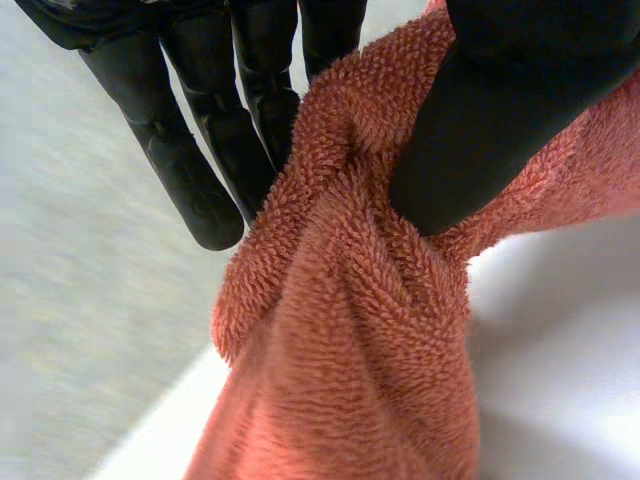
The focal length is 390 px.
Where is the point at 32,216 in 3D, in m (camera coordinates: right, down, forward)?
(-0.346, -0.032, 0.467)

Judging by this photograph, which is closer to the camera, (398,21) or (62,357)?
(62,357)

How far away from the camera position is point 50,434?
46.6 cm

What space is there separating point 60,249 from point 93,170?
0.107 meters

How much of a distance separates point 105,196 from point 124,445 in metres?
0.317

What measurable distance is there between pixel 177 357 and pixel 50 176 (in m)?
0.280

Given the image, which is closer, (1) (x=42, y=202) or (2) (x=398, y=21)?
(1) (x=42, y=202)

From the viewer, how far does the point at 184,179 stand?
11.7 cm

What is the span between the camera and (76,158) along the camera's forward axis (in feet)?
1.608

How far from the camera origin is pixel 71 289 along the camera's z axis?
0.482m

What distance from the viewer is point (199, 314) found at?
1.803 feet

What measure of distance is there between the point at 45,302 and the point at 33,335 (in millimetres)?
40

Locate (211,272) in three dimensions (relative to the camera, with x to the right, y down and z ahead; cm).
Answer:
(-15.6, 4.2, 56.0)

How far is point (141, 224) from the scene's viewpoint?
0.521 meters

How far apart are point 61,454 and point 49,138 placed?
0.385 metres

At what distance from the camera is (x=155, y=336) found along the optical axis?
52.3 centimetres

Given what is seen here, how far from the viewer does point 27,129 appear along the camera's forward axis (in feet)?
1.537

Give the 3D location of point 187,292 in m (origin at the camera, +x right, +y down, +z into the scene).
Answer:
(-0.185, 0.068, 0.544)

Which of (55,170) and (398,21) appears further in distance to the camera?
(398,21)

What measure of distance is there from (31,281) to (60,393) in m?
0.140

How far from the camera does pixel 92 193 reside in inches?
19.54
